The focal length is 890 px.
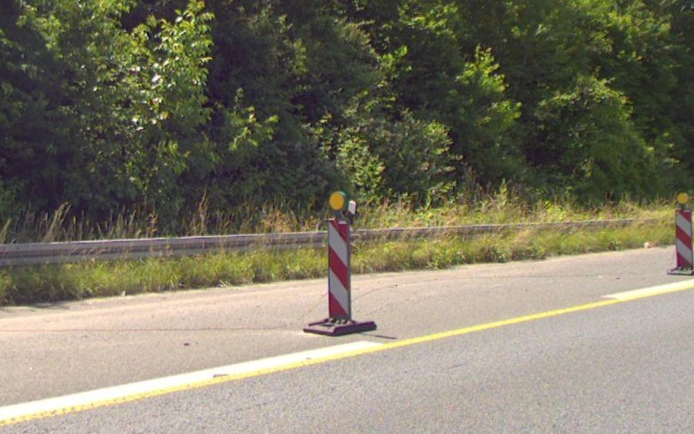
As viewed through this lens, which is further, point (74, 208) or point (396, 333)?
point (74, 208)

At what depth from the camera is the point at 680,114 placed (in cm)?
4810

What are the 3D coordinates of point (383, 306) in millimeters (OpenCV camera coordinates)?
(425, 1116, 12032)

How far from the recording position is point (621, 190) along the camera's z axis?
34155mm

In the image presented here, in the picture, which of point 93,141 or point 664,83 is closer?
point 93,141

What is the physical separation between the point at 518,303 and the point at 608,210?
1557cm

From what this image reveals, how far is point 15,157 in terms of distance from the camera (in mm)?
17392

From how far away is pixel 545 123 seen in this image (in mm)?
33397

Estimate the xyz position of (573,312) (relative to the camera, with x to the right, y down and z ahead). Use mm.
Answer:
(2650, 1108, 11799)

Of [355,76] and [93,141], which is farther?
[355,76]

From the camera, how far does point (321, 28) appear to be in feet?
88.4

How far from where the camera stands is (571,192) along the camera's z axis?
31048 mm

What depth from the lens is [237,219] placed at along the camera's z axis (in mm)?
18805

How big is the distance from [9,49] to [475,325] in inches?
416

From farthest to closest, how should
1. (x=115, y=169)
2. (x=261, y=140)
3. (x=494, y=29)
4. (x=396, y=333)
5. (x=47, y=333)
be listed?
(x=494, y=29) > (x=261, y=140) > (x=115, y=169) > (x=396, y=333) > (x=47, y=333)

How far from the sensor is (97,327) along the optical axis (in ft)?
31.2

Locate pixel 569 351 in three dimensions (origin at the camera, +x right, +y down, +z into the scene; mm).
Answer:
(1973, 1189, 8973)

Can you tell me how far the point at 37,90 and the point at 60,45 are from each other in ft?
3.19

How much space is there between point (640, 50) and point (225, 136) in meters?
26.5

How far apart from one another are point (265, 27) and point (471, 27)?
43.0ft

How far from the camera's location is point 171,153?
18.0 m

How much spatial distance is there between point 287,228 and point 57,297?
5.31 meters

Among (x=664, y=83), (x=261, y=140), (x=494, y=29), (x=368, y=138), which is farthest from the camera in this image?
(x=664, y=83)
